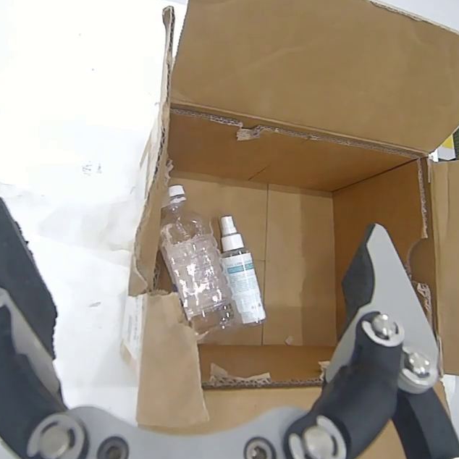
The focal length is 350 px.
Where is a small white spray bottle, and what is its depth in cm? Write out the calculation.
Location: (238, 275)
Edges: (224, 216), (254, 323)
Span in the image = √((254 - 224)² + (323 - 216)²) = 111 px
Physical span ≈ 13.8 cm
Distance from the camera = focal length × physical span / span in the image = 350 × 13.8 / 111 = 43.5 cm
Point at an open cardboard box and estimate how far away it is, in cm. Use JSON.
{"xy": [355, 71], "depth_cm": 29.9}
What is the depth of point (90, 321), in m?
0.41
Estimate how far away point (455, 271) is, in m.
0.35
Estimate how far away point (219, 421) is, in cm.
26.0
